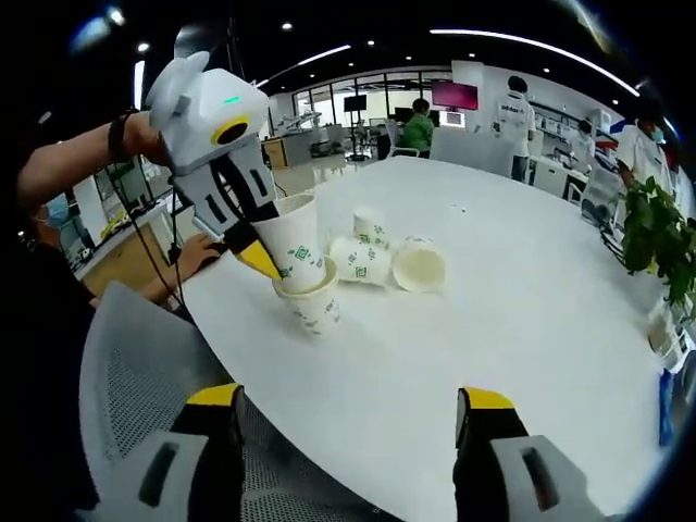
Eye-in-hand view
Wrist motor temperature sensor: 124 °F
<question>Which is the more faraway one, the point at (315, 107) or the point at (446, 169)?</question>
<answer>The point at (315, 107)</answer>
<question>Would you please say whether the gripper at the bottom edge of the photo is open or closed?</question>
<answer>The gripper at the bottom edge is open.</answer>
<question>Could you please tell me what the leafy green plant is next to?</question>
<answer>The leafy green plant is next to the white table.</answer>
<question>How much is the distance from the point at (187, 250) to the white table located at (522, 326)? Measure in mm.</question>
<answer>654 mm</answer>
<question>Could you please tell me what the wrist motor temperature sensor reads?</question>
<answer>124 °F</answer>
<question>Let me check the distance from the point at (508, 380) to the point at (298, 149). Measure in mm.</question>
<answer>5033 mm</answer>
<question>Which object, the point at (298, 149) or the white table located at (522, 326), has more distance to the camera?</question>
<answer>The point at (298, 149)</answer>
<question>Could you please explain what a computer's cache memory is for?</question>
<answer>Cache memory keeps frequently used data close to the processor so it can be accessed quickly.</answer>
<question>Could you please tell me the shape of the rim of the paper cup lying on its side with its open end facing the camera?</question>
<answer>Round</answer>
